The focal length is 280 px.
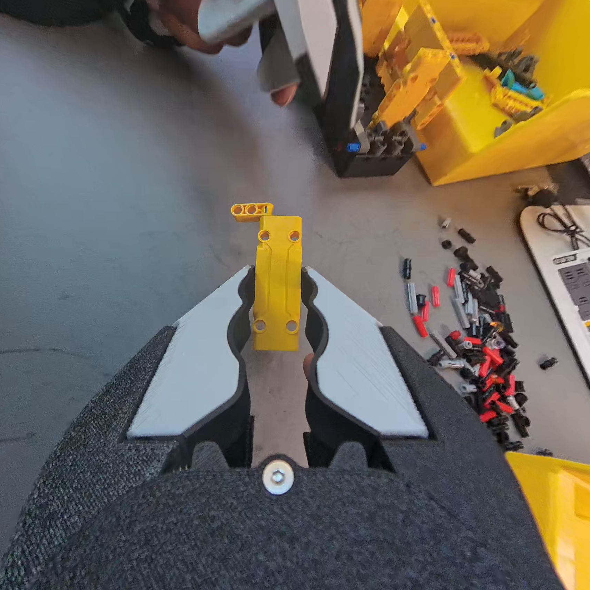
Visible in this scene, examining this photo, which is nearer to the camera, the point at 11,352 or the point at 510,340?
the point at 11,352

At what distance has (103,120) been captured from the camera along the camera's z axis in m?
0.168

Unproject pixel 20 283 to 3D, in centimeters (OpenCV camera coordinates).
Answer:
(-13.4, -0.6, 12.9)

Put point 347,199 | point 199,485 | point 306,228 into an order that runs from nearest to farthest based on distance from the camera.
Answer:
1. point 199,485
2. point 306,228
3. point 347,199

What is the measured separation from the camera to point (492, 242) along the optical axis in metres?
0.268

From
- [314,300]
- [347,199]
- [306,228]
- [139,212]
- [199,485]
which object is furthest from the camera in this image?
[347,199]

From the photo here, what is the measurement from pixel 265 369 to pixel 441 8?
0.415 meters

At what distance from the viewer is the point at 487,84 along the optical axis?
0.342 m

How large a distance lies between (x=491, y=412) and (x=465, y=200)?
18.7 cm

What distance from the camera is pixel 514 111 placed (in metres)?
0.332

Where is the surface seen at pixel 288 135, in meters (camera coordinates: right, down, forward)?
(-0.006, -0.125, 0.219)

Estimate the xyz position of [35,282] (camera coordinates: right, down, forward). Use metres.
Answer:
(-0.129, -0.006, 0.132)

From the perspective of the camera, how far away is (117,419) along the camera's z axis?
0.206 ft

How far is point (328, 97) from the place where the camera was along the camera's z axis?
130mm

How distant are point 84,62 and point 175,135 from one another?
7.2cm

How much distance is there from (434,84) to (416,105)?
0.077 feet

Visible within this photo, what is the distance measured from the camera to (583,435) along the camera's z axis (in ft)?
0.774

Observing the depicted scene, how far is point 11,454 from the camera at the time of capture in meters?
0.111

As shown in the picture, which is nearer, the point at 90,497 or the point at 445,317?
the point at 90,497

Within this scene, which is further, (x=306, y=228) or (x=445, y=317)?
(x=445, y=317)

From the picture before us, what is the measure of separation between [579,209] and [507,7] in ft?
0.827

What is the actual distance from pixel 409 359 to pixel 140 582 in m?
0.075

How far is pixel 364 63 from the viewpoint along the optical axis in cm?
23.4
